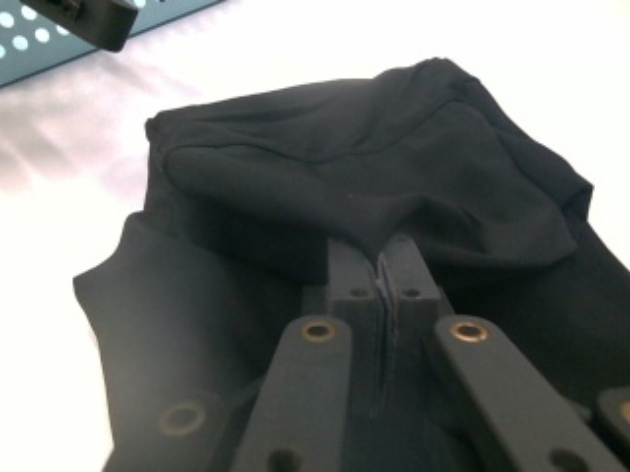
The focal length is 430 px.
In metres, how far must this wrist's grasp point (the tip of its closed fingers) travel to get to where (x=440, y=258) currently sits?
0.048

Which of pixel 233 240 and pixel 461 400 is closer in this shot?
pixel 461 400

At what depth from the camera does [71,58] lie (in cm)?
32.2

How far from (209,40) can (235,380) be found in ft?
0.918

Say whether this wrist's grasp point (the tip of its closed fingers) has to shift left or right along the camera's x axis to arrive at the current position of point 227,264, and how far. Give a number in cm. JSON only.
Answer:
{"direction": "left", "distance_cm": 4.8}

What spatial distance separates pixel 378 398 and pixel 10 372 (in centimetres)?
15.5

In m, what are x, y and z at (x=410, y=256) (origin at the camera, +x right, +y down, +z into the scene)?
(0.022, 0.005, 0.100)

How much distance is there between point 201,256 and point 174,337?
3.6 centimetres

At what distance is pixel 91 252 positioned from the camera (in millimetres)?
204

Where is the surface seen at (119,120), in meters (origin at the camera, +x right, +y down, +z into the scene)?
(-0.122, -0.072, 0.270)

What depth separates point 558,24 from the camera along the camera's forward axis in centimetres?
30.8

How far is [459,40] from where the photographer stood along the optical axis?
0.994ft

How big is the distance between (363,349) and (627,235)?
0.165 meters

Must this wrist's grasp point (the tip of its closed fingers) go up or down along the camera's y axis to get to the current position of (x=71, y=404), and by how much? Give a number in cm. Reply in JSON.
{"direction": "down", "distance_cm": 5.6}

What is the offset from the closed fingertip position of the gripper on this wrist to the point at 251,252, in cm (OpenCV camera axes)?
(-3.8, 0.0, 6.3)

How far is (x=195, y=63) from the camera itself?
12.16 inches

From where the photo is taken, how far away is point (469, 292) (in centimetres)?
15.9

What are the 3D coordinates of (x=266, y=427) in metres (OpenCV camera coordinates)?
(-0.006, 0.023, 0.052)

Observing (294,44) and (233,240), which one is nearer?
(233,240)

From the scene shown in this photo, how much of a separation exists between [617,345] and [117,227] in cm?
21.3

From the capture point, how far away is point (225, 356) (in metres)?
0.151

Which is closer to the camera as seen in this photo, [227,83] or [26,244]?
[26,244]

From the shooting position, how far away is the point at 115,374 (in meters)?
0.151

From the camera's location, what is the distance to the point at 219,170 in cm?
17.2

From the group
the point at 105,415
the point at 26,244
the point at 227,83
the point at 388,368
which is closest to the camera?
the point at 388,368

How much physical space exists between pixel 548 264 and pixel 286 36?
0.255 metres

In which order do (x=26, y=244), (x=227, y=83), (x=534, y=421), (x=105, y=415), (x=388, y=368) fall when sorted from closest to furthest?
(x=534, y=421), (x=388, y=368), (x=105, y=415), (x=26, y=244), (x=227, y=83)
